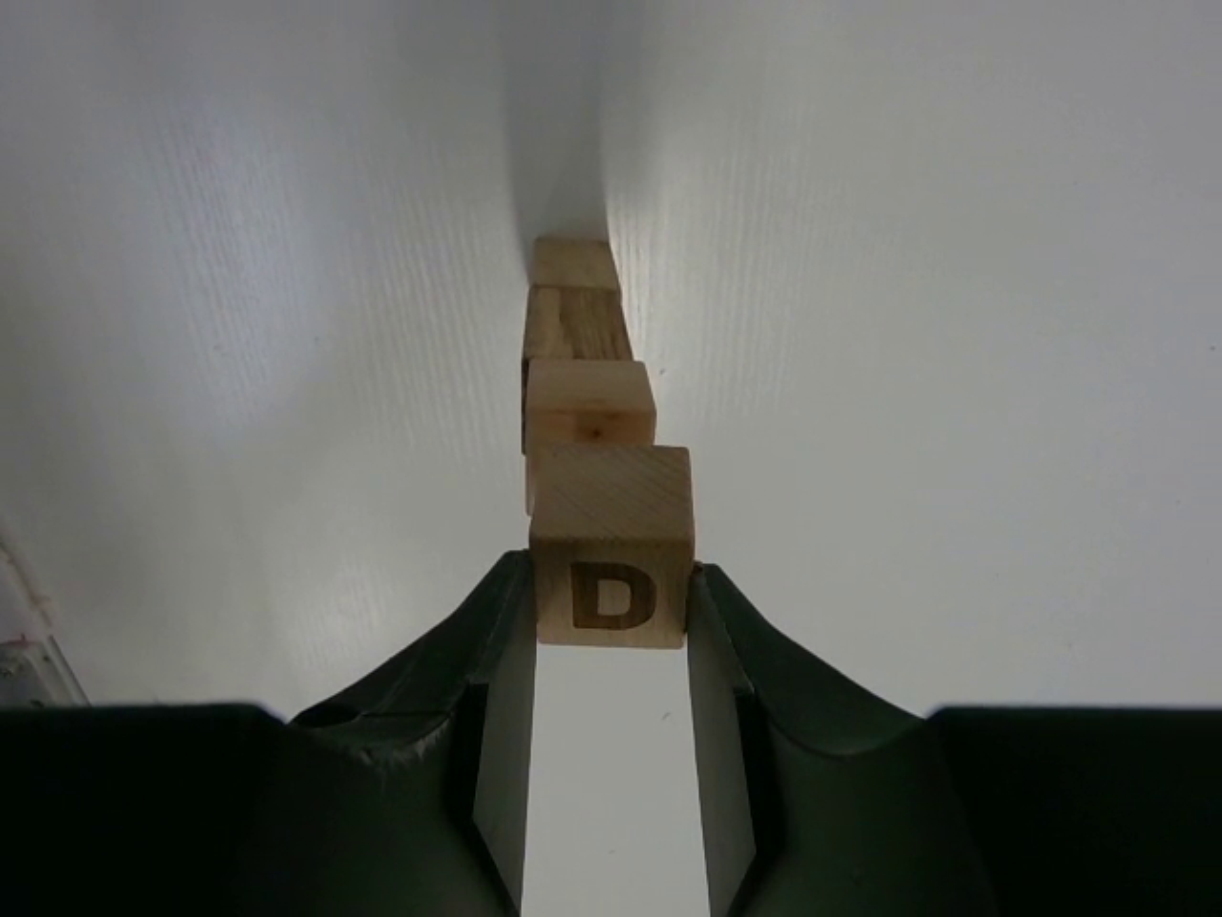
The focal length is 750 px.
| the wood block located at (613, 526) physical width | 2.9 cm |
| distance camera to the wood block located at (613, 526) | 13.6 cm |
